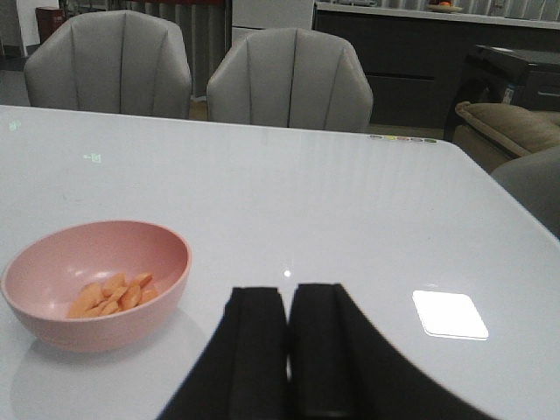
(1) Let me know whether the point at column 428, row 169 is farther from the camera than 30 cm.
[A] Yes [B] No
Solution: A
